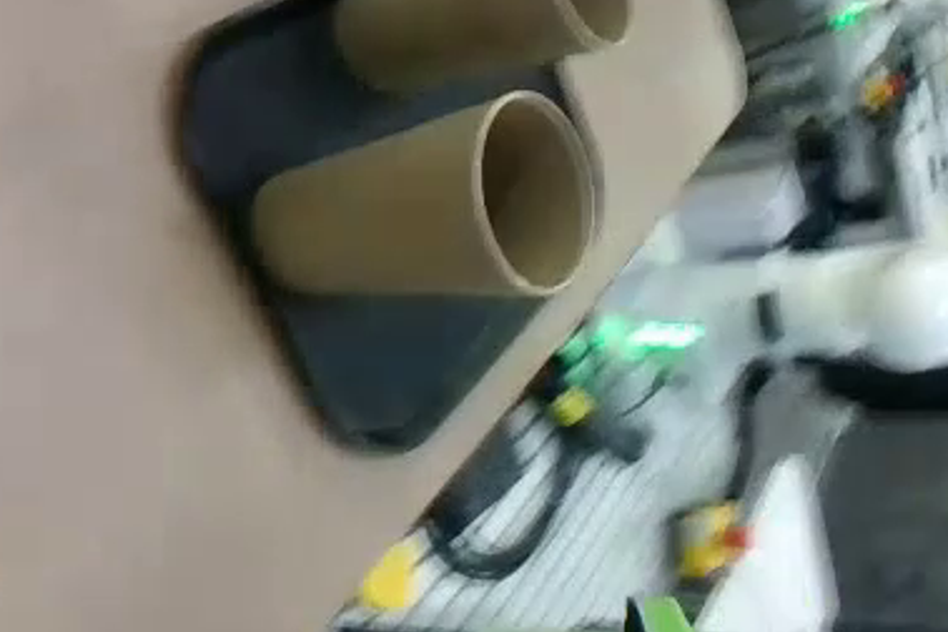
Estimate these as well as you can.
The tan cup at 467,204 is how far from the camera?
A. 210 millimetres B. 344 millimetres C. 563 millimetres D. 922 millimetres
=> B. 344 millimetres
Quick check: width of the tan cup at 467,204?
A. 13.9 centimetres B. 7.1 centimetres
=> B. 7.1 centimetres
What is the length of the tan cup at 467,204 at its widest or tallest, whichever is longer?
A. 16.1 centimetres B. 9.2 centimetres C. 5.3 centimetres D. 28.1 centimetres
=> A. 16.1 centimetres
